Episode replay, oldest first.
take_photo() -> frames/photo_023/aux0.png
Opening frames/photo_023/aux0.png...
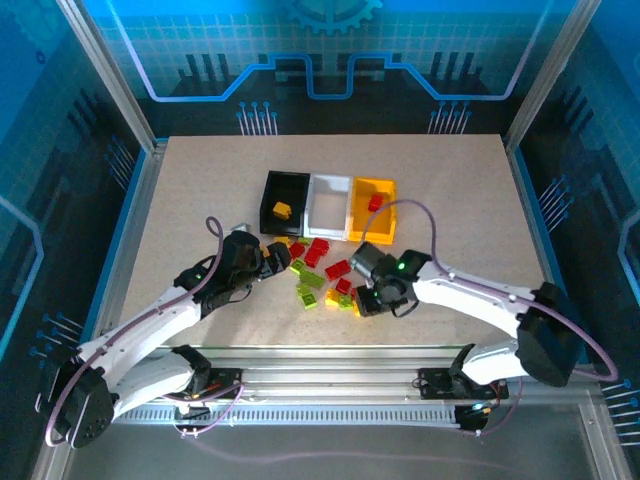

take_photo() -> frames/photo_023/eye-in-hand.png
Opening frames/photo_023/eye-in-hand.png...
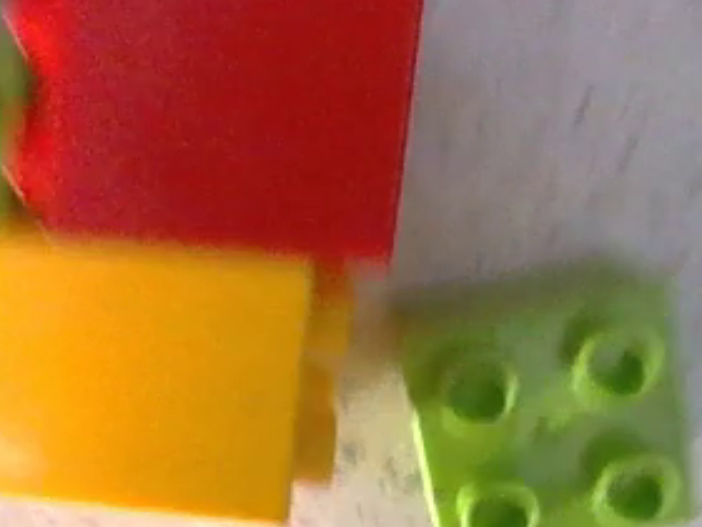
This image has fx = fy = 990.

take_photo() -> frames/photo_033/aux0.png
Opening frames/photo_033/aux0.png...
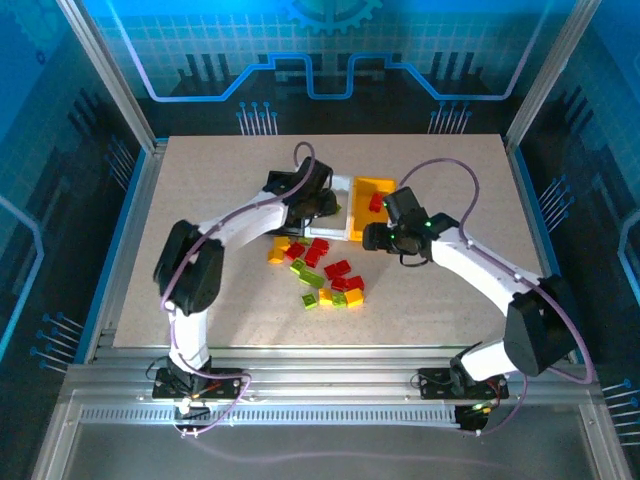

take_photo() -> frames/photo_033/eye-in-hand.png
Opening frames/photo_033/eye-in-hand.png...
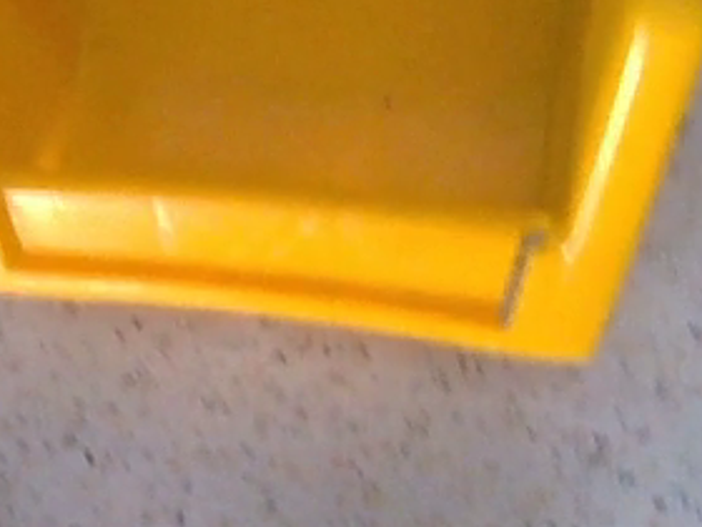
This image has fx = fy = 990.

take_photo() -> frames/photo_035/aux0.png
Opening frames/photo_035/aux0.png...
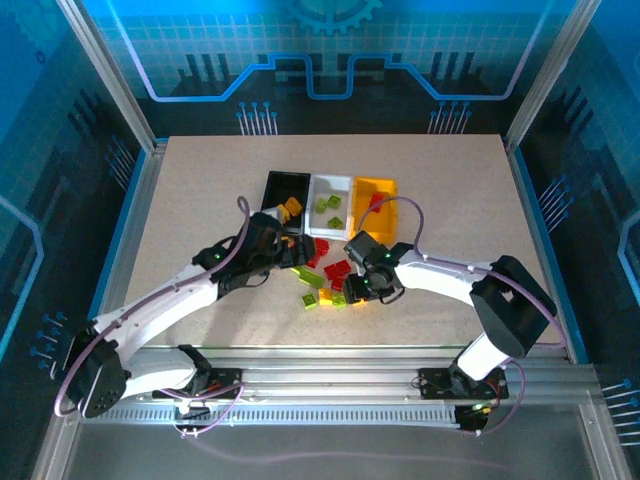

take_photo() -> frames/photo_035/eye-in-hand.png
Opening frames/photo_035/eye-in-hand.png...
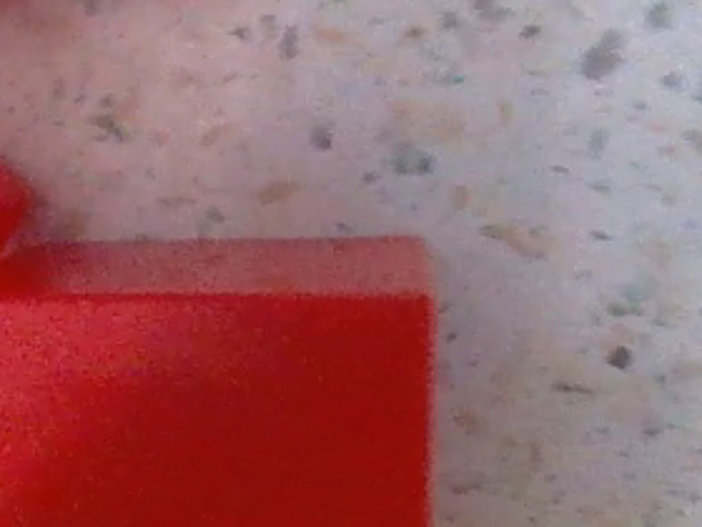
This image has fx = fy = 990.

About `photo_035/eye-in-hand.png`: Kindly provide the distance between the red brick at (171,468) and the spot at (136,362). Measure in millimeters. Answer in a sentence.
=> The direct distance between the red brick at (171,468) and the spot at (136,362) works out to 8 mm.
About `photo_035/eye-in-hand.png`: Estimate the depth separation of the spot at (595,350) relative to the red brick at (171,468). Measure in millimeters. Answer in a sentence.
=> The extra depth of the spot at (595,350) over the red brick at (171,468) is 29 mm.
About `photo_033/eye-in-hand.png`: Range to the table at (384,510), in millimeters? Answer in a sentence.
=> The table at (384,510) is at a depth of 198 mm.
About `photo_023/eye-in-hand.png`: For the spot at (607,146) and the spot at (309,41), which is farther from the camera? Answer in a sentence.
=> Of the spot at (607,146) and the spot at (309,41), the more distant from the viewpoint is the spot at (607,146).
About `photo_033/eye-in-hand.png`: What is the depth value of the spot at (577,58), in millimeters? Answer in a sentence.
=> The spot at (577,58) has a depth from the camera of 175 mm.
